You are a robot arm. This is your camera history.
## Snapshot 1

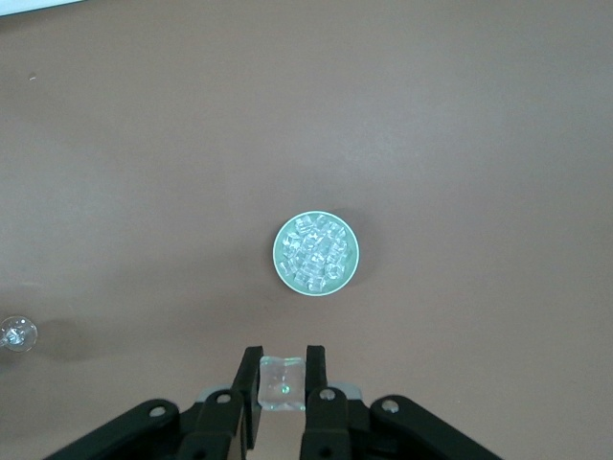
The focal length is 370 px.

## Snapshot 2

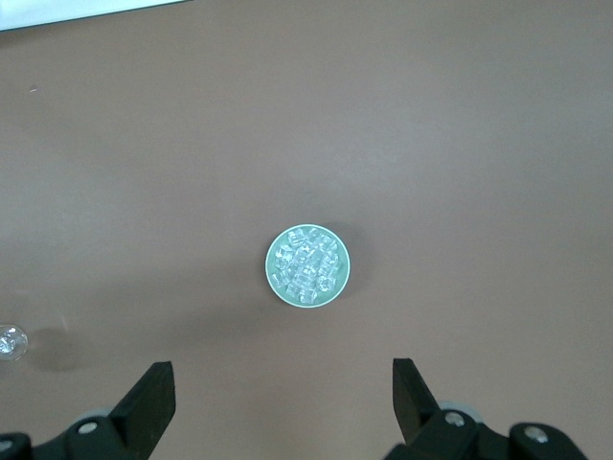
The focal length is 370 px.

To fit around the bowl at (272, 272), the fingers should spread 13.4 centimeters.
